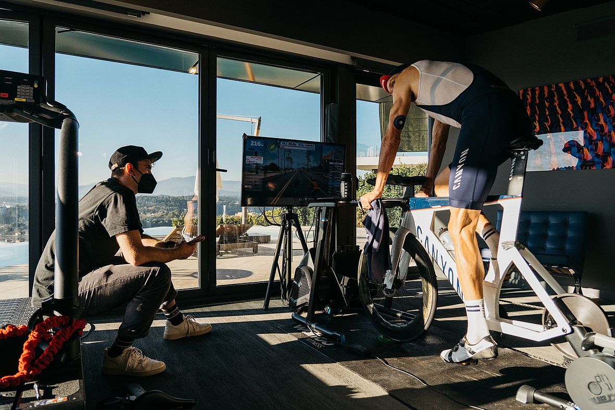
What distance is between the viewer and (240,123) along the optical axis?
3.97m

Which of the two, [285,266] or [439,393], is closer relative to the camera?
[439,393]

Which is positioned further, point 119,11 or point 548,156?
point 548,156

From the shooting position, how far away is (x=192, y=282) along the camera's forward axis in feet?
12.2

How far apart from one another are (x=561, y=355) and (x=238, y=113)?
10.4 feet

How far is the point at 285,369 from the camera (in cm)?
216

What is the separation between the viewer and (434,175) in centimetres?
273

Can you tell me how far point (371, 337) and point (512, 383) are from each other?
0.93 meters

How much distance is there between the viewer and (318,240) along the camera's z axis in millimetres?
2750

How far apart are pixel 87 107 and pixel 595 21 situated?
473cm

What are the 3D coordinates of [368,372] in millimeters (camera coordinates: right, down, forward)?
(311, 853, 2113)

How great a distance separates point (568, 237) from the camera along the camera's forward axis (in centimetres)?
383

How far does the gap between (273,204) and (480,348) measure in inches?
78.4

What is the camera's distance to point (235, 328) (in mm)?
2920

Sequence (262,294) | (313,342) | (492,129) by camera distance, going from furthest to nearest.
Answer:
(262,294) > (313,342) > (492,129)

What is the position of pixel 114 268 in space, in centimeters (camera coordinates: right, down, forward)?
(-94, 31, 202)

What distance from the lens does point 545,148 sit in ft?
14.3

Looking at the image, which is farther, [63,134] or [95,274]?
[95,274]

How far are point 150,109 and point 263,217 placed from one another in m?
1.41

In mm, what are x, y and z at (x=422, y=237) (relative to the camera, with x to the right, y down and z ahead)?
(703, 197, 2529)

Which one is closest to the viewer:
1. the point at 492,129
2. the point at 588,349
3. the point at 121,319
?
the point at 588,349

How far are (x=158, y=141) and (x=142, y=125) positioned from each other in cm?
19

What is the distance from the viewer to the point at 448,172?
2.57 meters
